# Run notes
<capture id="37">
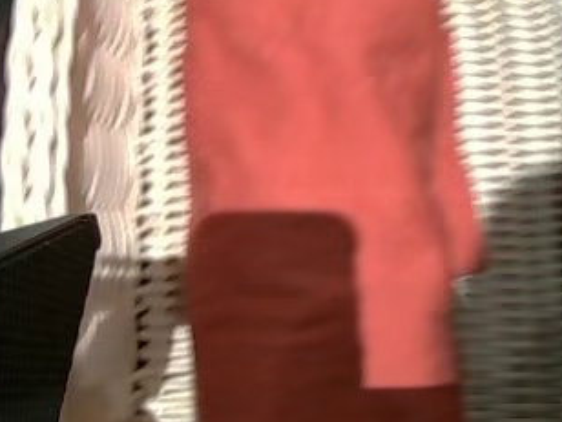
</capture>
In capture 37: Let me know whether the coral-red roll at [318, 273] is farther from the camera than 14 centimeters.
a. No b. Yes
b
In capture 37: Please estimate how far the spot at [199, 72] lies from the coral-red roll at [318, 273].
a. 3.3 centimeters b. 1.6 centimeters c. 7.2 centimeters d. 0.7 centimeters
c
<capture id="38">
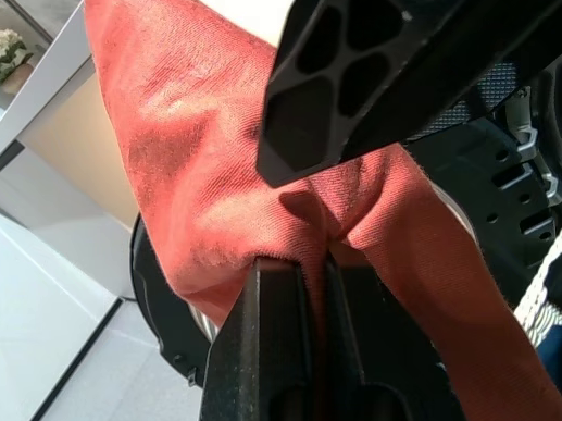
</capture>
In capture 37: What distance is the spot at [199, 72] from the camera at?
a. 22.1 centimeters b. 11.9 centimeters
a
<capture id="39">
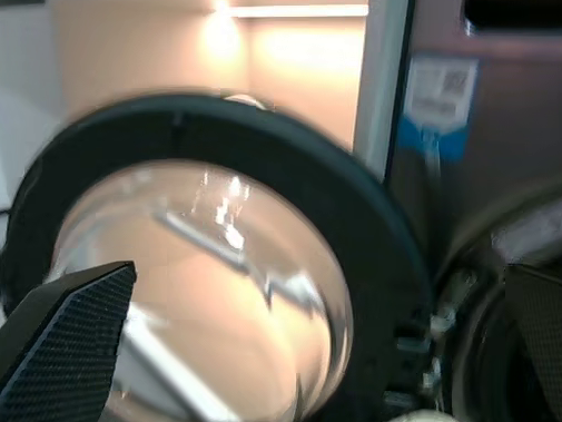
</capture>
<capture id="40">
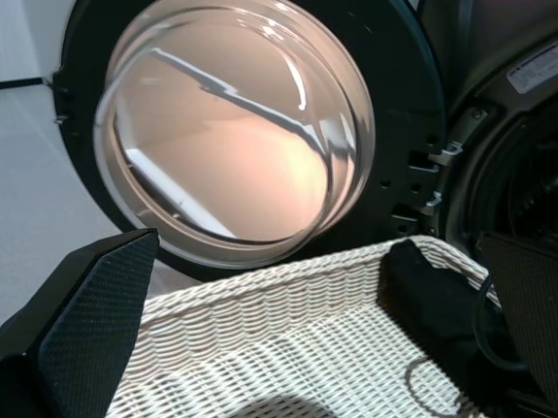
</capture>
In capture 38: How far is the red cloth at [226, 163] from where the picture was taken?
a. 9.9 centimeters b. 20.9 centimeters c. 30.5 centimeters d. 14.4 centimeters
a
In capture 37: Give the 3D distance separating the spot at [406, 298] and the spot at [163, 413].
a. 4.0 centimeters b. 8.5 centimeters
b
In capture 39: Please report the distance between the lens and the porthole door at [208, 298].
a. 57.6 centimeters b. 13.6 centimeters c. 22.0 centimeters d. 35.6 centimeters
d
